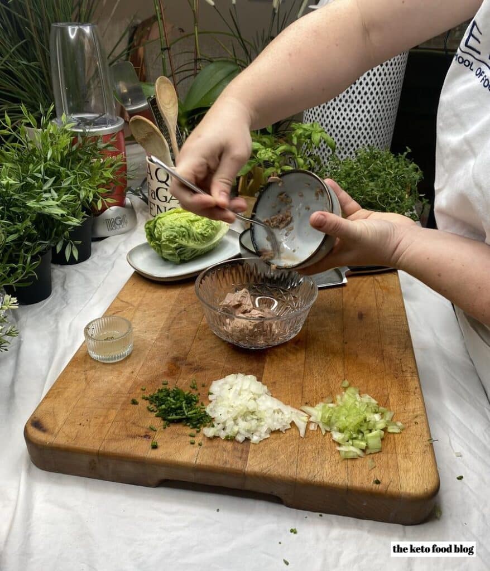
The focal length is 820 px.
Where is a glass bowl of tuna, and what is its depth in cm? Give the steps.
Position in the image: (254, 302)
Opposite edges: (196, 294), (309, 310)
Span in pixels = √((309 − 196)² + (310 − 294)²) = 114 px
Real span ≈ 13.3 cm
Depth = focal length × real span / span in pixels = 820 × 13.3 / 114 = 95.7 cm
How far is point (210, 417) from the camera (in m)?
0.813
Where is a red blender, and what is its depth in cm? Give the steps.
Position in the image: (91, 109)
Opposite edges: (68, 23), (121, 232)
Span in pixels = √((121 − 68)² + (232 − 23)²) = 216 px
Real span ≈ 31.2 cm
Depth = focal length × real span / span in pixels = 820 × 31.2 / 216 = 118.4 cm
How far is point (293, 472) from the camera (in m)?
0.759
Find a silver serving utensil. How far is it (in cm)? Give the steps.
Position in the image: (237, 215)
Opposite edges: (148, 157), (278, 245)
Span in pixels = √((278 − 148)² + (245 − 157)²) = 157 px
Real span ≈ 16.8 cm
Depth = focal length × real span / span in pixels = 820 × 16.8 / 157 = 87.7 cm
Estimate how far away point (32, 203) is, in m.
0.932
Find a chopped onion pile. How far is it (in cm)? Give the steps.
Position in the image: (248, 410)
Opposite edges: (210, 402), (305, 423)
Span in pixels = √((305 − 210)² + (423 − 402)²) = 97 px
Real span ≈ 9.6 cm
Depth = focal length × real span / span in pixels = 820 × 9.6 / 97 = 81.2 cm
